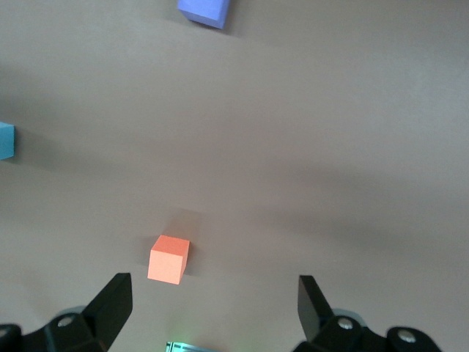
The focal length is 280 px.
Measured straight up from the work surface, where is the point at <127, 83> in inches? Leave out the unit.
0.0
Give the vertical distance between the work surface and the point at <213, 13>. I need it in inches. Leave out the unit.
2.3
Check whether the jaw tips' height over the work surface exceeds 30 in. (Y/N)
N.
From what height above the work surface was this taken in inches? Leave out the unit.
19.8
